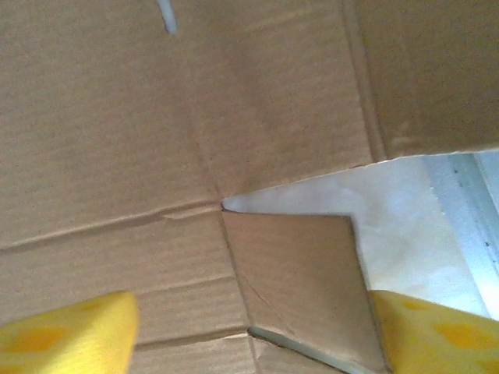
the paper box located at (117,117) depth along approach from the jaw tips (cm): 4
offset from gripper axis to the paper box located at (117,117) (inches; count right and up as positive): -2, 2
